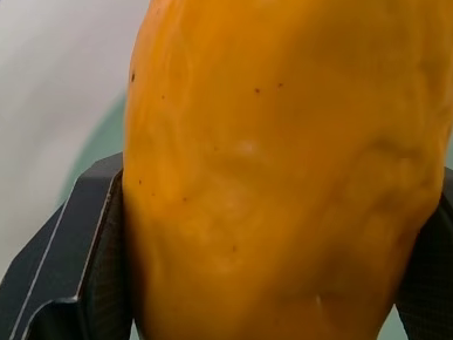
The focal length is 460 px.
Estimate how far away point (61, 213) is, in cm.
6.8
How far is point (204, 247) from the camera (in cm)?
6.0
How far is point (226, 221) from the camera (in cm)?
5.9
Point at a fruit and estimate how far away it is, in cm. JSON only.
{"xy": [308, 127], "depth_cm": 5.7}
